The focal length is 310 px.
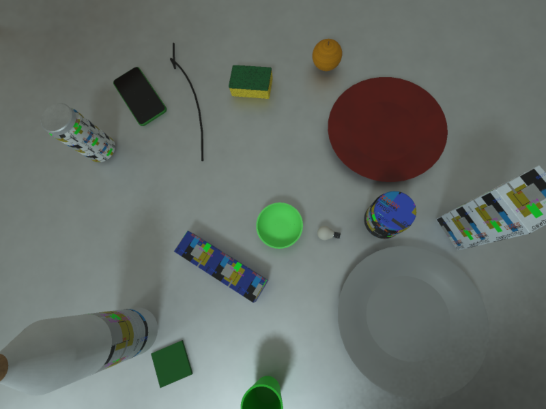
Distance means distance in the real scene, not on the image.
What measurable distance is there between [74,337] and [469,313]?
62.5 cm

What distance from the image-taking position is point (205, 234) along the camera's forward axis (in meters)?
0.653

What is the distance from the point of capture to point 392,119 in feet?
2.229

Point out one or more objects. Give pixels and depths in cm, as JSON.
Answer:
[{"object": "sponge", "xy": [250, 81], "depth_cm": 69.6}, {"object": "jar", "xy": [77, 132], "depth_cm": 60.4}, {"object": "bowl", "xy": [279, 225], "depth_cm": 64.1}, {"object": "bulb", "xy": [327, 233], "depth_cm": 60.5}]

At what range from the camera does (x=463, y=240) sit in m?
0.565

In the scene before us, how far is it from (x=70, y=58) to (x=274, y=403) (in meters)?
0.928

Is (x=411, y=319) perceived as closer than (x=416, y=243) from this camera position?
Yes

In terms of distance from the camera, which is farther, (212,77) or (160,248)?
(212,77)

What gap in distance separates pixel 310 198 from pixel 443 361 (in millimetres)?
378

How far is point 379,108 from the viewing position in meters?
0.689

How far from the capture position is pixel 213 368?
58.6 centimetres

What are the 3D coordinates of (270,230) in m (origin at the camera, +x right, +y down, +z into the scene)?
(-0.005, 0.054, 0.639)

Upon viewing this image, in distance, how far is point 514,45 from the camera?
0.705m

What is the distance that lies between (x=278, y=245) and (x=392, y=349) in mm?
279

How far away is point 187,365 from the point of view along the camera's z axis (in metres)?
0.585

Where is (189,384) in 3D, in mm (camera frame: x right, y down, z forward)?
(-156, 336, 582)

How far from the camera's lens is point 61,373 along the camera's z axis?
37.6 cm

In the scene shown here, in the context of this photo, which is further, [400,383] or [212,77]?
[212,77]
